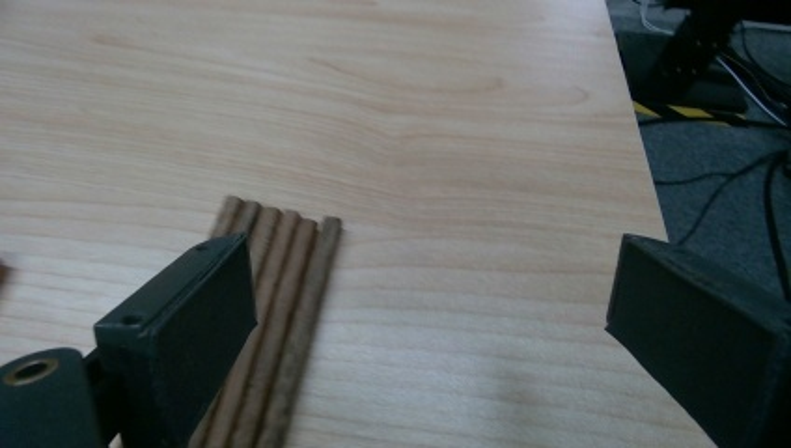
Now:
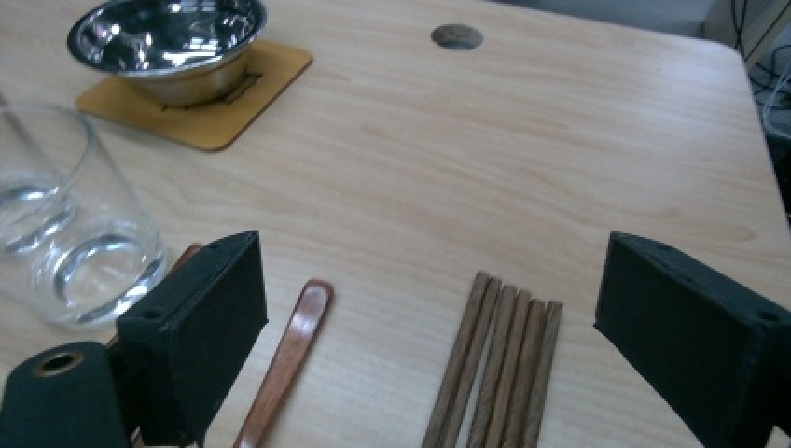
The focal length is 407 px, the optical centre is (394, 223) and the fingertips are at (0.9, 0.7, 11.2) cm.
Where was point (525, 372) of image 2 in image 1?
[278, 322]
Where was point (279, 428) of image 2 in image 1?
out of view
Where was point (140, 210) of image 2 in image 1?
out of view
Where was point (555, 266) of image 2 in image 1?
[342, 172]
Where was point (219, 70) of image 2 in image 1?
out of view
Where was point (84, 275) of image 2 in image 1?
out of view
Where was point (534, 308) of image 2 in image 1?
[300, 232]
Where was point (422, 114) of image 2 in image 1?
[183, 13]
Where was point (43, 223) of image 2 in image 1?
out of view
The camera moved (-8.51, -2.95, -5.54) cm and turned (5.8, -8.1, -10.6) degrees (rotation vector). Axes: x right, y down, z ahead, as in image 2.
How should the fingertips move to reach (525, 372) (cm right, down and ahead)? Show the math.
Same point in image 1: (278, 322)
Lens distortion: small
Without the rotation = (278, 322) rotated by (-5.8, 8.1, 10.6) degrees = (316, 345)
Parallax in x = 316 - 525 = -209 px
Pixels from centre = 316 - 394 = -78 px
Depth = (focal length × move right - pixels from centre × move ahead) / parallax = (407 × (-8.51) - (-78) × (-5.54)) / (-209) = (-3463.57 - 432.12) / (-209) = -3895.69 / (-209) = 18.6 cm
Right of the camera = (x - centre x) × depth / focal length = (525 - 394) × 18.6 / 407 = 6.0 cm
Down from the camera = (y - centre y) × depth / focal length = (372 - 223) × 18.6 / 407 = 6.8 cm
Offset = (right, down, depth) - fingertips = (6.0, 6.8, 18.6) - (0.9, 0.7, 11.2) = (5.1, 6.1, 7.4) cm
If I closed now, would that point be between the fingertips? no
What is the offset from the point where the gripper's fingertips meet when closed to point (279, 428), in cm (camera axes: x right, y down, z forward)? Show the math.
Same point in image 1: out of view, so can't triangulate
Depth ≈ 17.6 cm
Right of the camera = (x - centre x) × depth / focal length = (279 - 394) × 17.6 / 407 = -5.0 cm
Down from the camera = (y - centre y) × depth / focal length = (428 - 223) × 17.6 / 407 = 8.9 cm
Offset = (right, down, depth) - fingertips = (-5.0, 8.9, 17.6) - (0.9, 0.7, 11.2) = (-5.9, 8.2, 6.4) cm
If I closed now, would that point be between the fingertips? no
